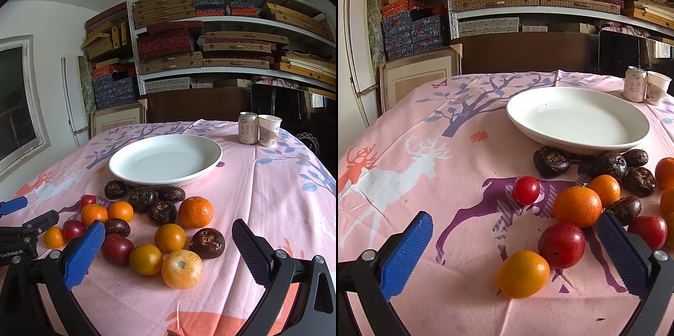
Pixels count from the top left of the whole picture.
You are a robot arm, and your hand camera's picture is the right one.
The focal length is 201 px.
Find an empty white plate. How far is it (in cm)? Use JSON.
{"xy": [577, 121], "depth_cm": 35.3}
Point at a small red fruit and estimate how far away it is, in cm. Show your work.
Position in the image: (526, 190)
Endpoints: (526, 176), (526, 205)
Size in pixels = 205 − 176 = 29 px
Actual size ≈ 3.0 cm
Depth = focal length × actual size ÷ size in pixels = 201 × 3.0 ÷ 29 = 20.8 cm
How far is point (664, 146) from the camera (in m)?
0.291
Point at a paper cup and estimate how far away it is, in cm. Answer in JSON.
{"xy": [658, 87], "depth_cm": 40.6}
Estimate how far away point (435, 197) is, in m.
0.223
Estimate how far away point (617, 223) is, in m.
0.092
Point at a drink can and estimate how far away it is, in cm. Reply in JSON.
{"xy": [634, 84], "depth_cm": 43.6}
